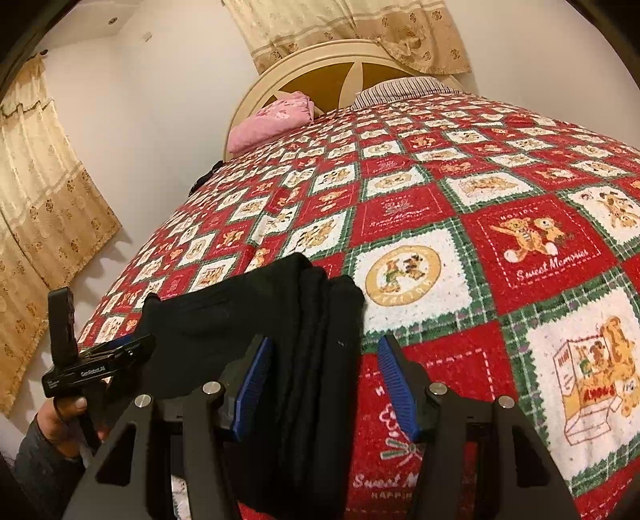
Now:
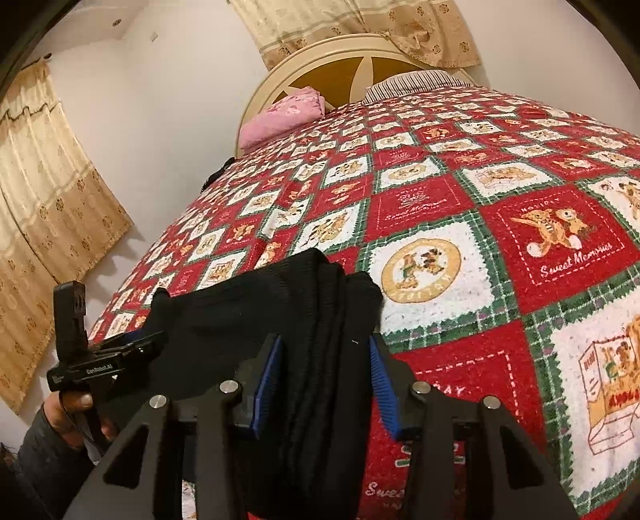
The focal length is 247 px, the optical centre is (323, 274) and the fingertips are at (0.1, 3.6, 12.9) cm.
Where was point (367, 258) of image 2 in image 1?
[353, 264]
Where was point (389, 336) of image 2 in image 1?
[373, 334]
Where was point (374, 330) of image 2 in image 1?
[359, 331]
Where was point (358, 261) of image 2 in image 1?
[343, 267]
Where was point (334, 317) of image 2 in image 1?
[318, 319]
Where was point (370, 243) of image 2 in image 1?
[354, 248]
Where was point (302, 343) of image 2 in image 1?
[288, 344]
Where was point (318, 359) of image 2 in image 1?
[303, 359]
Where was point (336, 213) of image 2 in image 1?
[323, 220]
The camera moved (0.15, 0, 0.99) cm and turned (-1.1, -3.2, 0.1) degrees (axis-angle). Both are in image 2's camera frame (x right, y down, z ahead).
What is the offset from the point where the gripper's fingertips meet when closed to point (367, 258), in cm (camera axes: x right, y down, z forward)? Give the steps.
In image 1: (353, 264)
Lens distortion: small
With the camera's turn undone = (353, 264) rotated by (1.1, 3.2, -0.1) degrees = (367, 259)
Disparity in y = 259 - 258 = 1 px, too small to triangulate
Depth by eye ~ 17.5 cm
Right of the camera = (x - centre x) * depth / focal length = (367 - 323) * 17.5 / 247 = 3.1 cm
Down from the camera = (y - centre y) * depth / focal length = (258 - 274) * 17.5 / 247 = -1.1 cm
Offset = (right, down, depth) - fingertips = (3.1, -1.1, 17.5) - (0.1, 3.6, 12.9) = (3.0, -4.7, 4.6) cm
Would the fingertips close on that exact spot? no
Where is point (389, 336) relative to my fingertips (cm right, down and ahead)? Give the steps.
In image 1: (373, 334)
Lens distortion: small
With the camera's turn undone = (373, 334) rotated by (1.1, 3.2, -0.1) degrees = (387, 330)
Disparity in y = 330 - 336 = -6 px, too small to triangulate
Depth by eye ~ 12.0 cm
Right of the camera = (x - centre x) * depth / focal length = (389 - 323) * 12.0 / 247 = 3.2 cm
Down from the camera = (y - centre y) * depth / focal length = (336 - 274) * 12.0 / 247 = 3.0 cm
Offset = (right, down, depth) - fingertips = (3.2, 3.0, 12.0) - (0.1, 3.6, 12.9) = (3.1, -0.6, -0.9) cm
Would the fingertips close on that exact spot? maybe
